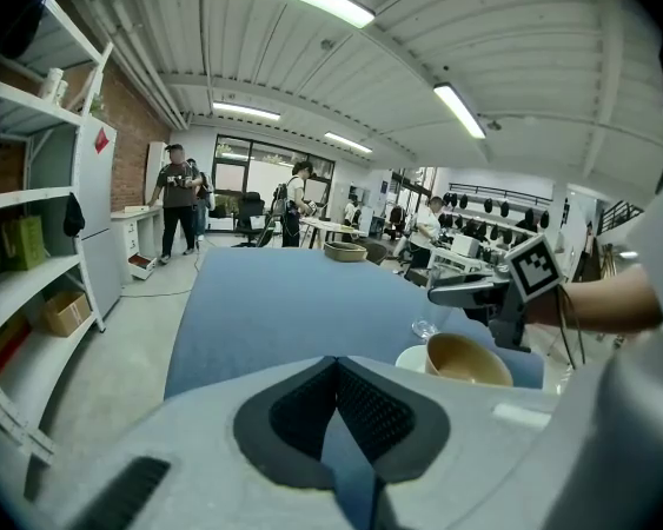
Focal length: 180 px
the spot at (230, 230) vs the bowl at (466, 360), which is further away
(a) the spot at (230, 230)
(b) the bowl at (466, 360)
a
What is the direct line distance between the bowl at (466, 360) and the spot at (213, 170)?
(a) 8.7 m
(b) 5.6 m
b
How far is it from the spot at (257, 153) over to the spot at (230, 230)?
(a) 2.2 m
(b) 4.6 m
a
